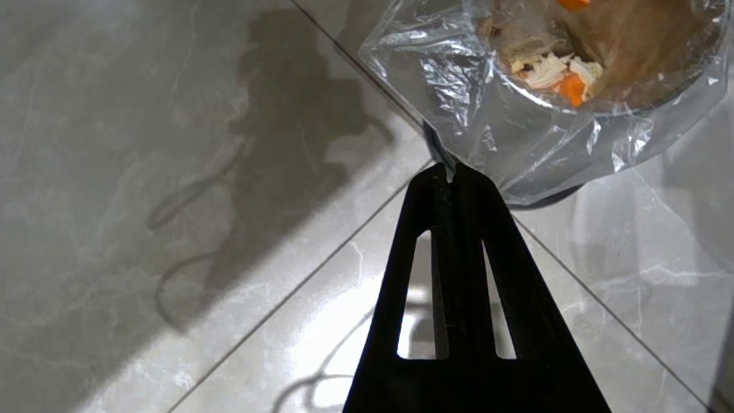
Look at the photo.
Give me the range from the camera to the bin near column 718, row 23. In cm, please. Depth: 39.5 cm.
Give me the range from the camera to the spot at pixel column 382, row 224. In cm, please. Depth: 69.4 cm.
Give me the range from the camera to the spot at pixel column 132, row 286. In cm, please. Depth: 69.5 cm.
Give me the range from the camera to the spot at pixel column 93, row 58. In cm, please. Depth: 75.4 cm.
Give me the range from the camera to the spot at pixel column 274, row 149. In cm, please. Depth: 71.9 cm.
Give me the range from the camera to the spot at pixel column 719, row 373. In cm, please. Depth: 63.8 cm.
